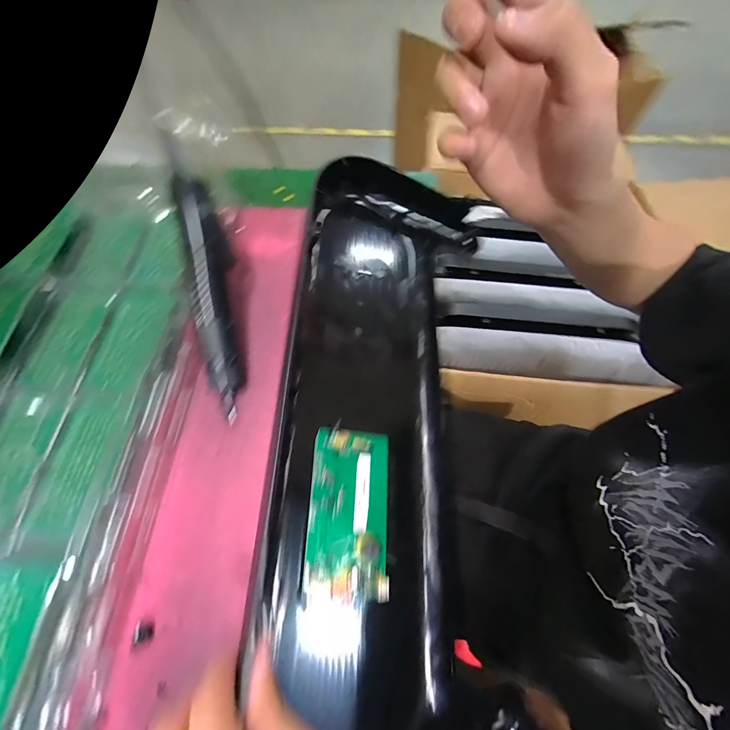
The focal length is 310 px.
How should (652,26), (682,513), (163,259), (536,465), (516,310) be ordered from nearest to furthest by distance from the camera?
(682,513) < (163,259) < (536,465) < (516,310) < (652,26)

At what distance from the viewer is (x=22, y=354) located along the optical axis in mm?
297

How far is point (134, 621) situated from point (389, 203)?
429mm

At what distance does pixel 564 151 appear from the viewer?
0.168 metres

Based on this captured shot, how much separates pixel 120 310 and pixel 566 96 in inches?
15.66

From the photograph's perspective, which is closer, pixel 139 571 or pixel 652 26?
pixel 139 571

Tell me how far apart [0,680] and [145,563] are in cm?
8.5

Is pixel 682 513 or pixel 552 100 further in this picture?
pixel 682 513

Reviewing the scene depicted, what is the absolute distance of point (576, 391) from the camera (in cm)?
54.3

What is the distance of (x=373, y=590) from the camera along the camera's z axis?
214mm

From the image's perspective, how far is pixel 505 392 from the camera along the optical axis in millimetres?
556

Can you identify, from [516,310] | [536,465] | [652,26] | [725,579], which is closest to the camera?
[725,579]

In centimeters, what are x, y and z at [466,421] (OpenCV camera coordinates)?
(17.0, 9.4, 52.2)

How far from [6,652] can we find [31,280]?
1.046 ft

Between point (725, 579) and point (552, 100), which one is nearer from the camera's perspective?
point (552, 100)

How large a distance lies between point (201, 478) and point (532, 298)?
701 mm

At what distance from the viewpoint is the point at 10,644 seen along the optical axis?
0.663 ft

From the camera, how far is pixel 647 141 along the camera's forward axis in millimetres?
1387

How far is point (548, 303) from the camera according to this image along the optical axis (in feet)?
2.227

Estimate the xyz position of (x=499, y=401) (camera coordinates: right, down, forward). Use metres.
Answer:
(0.248, 0.067, 0.572)

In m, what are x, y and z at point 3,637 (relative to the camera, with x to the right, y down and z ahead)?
(-0.235, 0.177, 0.202)

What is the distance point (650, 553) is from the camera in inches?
9.37

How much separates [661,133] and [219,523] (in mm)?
2151
